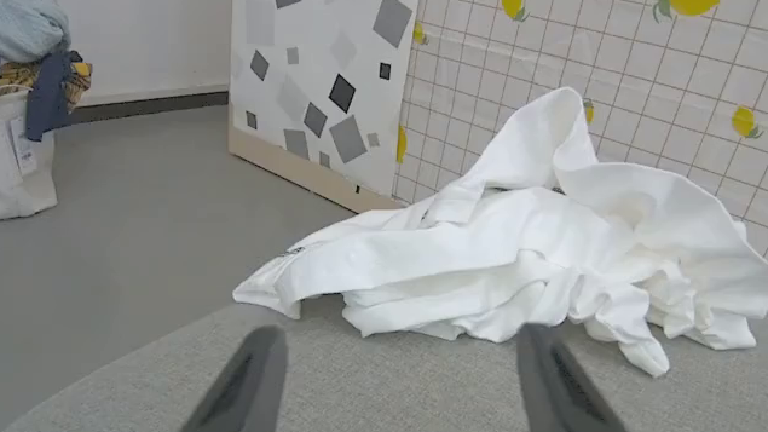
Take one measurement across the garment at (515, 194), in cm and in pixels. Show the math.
Real span ≈ 14.9 cm
Edge pixels: (495, 341), (528, 104)
Span in the image = √((528 − 495)² + (341 − 104)²) = 239 px
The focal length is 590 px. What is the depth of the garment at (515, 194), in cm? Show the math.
Depth = focal length × real span ÷ span in the image = 590 × 14.9 ÷ 239 = 36.8 cm
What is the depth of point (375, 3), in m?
1.159
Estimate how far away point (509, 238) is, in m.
0.357
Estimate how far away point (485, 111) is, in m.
1.096
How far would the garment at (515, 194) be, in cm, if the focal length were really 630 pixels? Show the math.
Depth = focal length × real span ÷ span in the image = 630 × 14.9 ÷ 239 = 39.3 cm
